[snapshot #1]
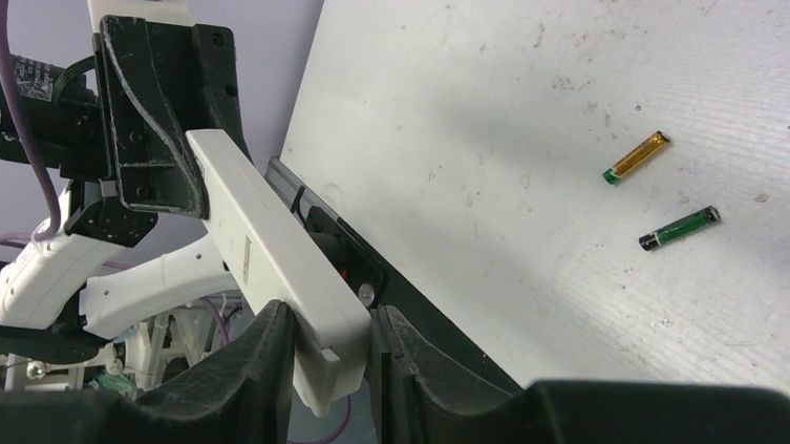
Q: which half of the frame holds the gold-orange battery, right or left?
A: right
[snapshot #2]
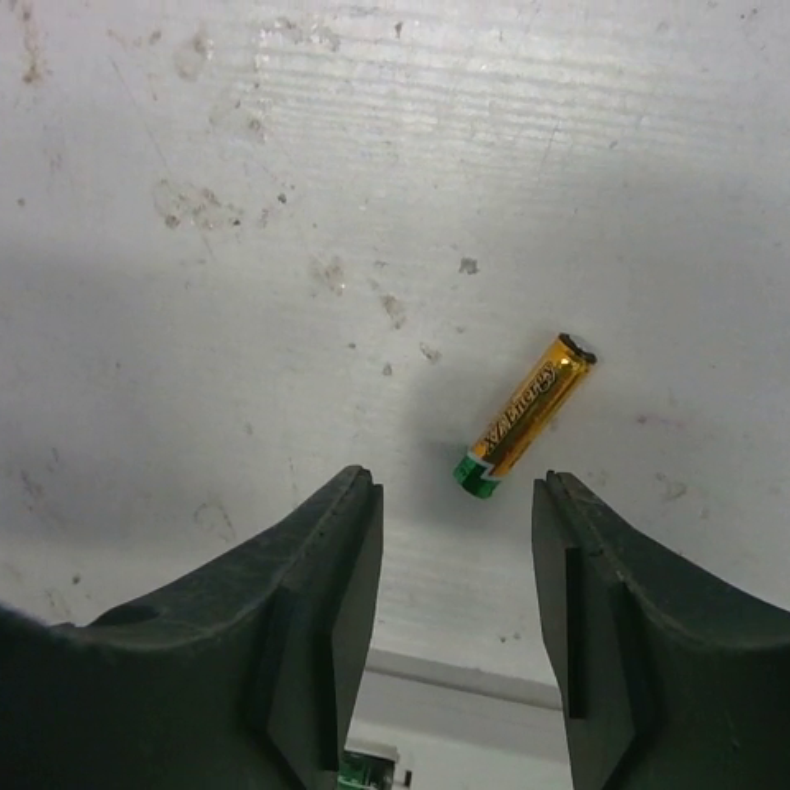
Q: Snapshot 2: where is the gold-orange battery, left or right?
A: right
